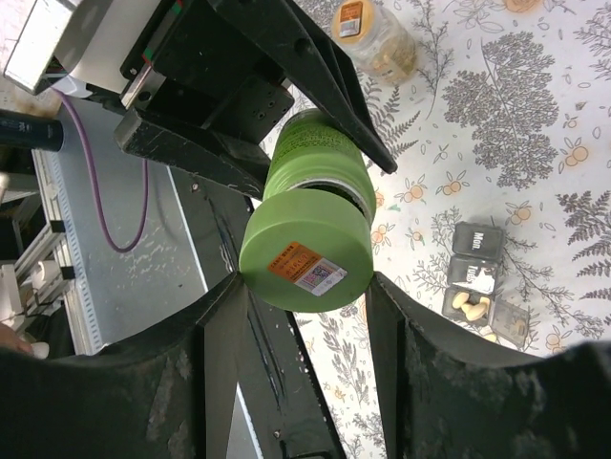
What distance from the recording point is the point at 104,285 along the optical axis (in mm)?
709

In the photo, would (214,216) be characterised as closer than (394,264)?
No

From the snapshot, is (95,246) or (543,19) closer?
(543,19)

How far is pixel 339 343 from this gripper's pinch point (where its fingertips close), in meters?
0.290

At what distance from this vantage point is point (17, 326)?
0.908 metres

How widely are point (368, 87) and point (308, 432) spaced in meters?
0.398

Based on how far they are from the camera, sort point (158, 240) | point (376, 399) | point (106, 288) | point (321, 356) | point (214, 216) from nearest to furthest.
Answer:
point (376, 399) < point (321, 356) < point (214, 216) < point (158, 240) < point (106, 288)

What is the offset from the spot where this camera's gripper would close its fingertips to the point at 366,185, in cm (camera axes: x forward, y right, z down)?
(0.6, 2.5, -3.9)

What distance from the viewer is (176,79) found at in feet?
0.565

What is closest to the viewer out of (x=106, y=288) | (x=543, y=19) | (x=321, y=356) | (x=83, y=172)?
(x=543, y=19)

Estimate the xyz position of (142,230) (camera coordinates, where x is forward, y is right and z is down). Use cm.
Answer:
(62.8, -28.1, -0.4)

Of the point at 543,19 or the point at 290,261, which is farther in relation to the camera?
the point at 543,19

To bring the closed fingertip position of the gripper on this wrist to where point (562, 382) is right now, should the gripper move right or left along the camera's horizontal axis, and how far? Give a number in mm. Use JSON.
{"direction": "right", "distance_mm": 23}

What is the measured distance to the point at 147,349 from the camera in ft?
0.237

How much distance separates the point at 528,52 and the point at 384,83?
0.411 feet

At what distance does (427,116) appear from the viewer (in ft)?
1.169

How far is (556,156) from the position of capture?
29.9 cm

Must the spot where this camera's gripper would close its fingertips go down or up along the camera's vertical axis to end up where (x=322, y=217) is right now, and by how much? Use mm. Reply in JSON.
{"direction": "up", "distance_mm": 25}

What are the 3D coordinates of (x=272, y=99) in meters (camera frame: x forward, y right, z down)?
(0.225, -0.022, -0.080)

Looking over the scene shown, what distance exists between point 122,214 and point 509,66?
62.3 cm

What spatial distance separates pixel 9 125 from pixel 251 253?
845mm

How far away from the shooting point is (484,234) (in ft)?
1.017

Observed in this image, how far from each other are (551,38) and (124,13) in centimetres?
31.6

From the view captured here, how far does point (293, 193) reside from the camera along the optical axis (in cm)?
13.2

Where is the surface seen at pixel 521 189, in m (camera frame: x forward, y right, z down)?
(0.313, 0.179, -0.037)

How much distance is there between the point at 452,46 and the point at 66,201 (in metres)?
0.805

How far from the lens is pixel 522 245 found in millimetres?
314
